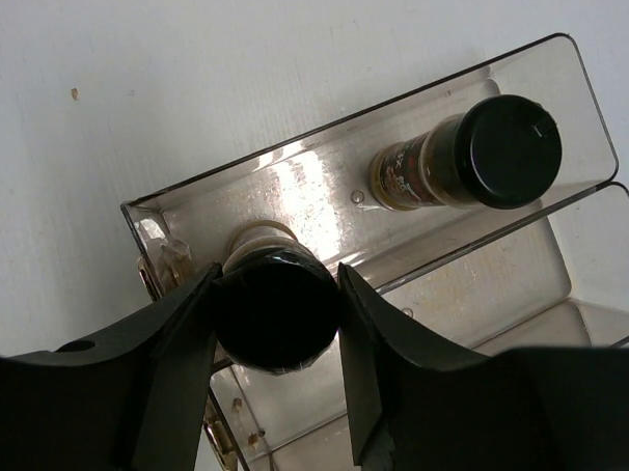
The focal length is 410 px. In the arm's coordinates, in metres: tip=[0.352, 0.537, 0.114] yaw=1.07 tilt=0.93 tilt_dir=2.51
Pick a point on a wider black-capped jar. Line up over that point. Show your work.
Wider black-capped jar: at (494, 155)
Spot straight below the gripper: (279, 273)
Error right in the image ≈ 0.073 m
Error up in the image ≈ 0.042 m
Image right, in the arm's axes = (cos(yaw), sin(yaw)) = (cos(1.07), sin(1.07)) = (0.480, 0.877)
Image up, in the arm's axes = (-sin(yaw), cos(yaw)) = (-0.877, 0.480)
Move = error right × image right + error up × image up = 0.073 × (0.480, 0.877) + 0.042 × (-0.877, 0.480) = (-0.002, 0.084) m
New position = tip + move = (0.352, 0.537) + (-0.002, 0.084) = (0.350, 0.621) m
Distance to move = √((-0.002)² + 0.084²) = 0.084 m
Lined up before the move (within 0.02 m)? 0.084 ≥ 0.02, so no
